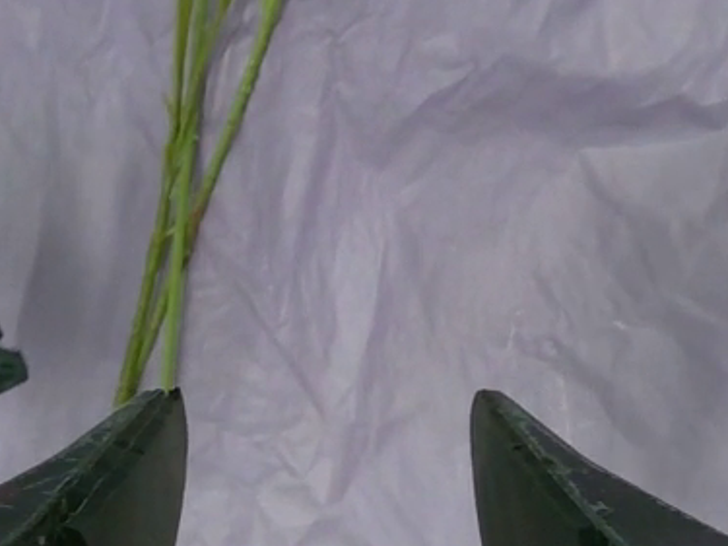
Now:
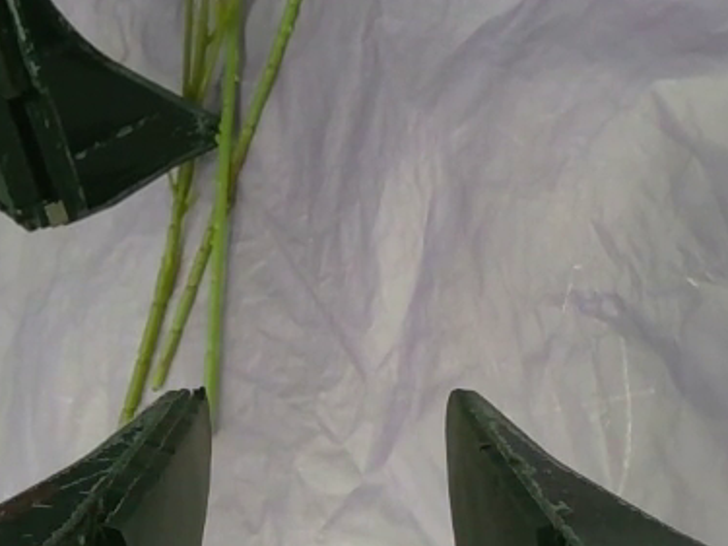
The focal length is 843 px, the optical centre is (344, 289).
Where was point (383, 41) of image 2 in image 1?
[339, 106]
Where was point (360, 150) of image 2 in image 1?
[318, 205]
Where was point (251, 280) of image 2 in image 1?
[213, 326]
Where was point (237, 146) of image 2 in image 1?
[197, 199]
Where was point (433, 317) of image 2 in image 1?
[388, 359]
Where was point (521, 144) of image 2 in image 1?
[467, 202]
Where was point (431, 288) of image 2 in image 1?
[386, 332]
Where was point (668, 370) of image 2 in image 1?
[601, 403]
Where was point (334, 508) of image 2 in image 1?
[296, 540]
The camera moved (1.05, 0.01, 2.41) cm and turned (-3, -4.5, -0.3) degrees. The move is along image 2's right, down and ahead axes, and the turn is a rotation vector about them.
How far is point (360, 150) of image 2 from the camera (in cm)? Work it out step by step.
Same point in image 1: (318, 205)
Lens distortion: small
Without the rotation = (318, 205) rotated by (3, 4.5, 0.3) degrees = (385, 160)
Parallax in x = 385 - 360 = 25 px
Pixels from centre = 385 - 344 = 41 px
Depth = (focal length * move right - pixels from centre * move ahead) / parallax = (843 * 1.05 - 41 * 2.41) / 25 = (885.15 - 98.81) / 25 = 786.34 / 25 = 31.5 cm
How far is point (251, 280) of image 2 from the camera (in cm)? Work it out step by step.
Same point in image 1: (213, 326)
Lens distortion: small
Without the rotation = (213, 326) rotated by (3, 4.5, 0.3) degrees = (280, 281)
Parallax in x = 280 - 251 = 29 px
Pixels from centre = 280 - 344 = -64 px
Depth = (focal length * move right - pixels from centre * move ahead) / parallax = (843 * 1.05 - (-64) * 2.41) / 29 = (885.15 - (-154.24)) / 29 = 1039.39 / 29 = 35.8 cm
